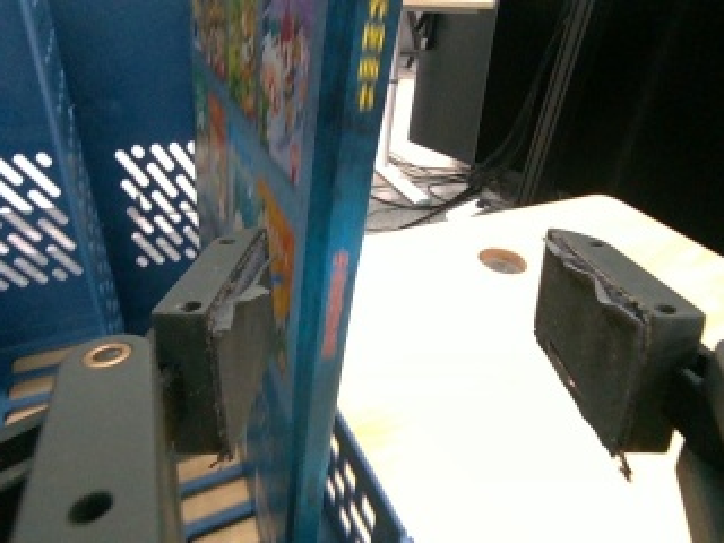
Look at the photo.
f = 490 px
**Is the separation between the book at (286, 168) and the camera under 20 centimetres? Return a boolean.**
true

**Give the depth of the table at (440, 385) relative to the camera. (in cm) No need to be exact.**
35 centimetres

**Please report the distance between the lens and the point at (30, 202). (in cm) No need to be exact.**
29 centimetres

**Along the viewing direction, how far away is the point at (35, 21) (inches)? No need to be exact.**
7 inches

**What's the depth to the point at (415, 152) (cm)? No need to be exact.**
230 centimetres

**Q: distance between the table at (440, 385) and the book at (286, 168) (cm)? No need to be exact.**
26 centimetres

